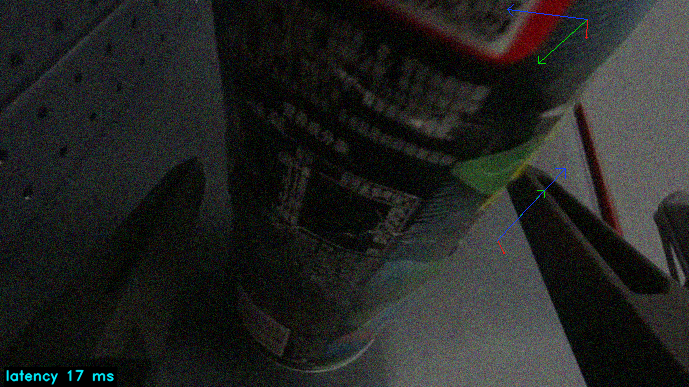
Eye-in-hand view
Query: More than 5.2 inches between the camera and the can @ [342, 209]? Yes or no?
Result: no
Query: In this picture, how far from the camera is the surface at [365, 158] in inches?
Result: 2.7 inches
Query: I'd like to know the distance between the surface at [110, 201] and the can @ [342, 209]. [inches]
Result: 6.5 inches
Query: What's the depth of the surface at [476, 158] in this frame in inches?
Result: 2.6 inches
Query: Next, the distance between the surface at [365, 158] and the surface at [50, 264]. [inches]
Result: 6.7 inches
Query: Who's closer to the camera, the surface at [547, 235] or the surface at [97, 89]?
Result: the surface at [547, 235]
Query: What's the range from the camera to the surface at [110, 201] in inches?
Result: 7.6 inches
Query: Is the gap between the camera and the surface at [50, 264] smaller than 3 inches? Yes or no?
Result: no
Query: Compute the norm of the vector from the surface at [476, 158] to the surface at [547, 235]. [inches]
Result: 2.2 inches
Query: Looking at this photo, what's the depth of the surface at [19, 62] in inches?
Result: 6.3 inches
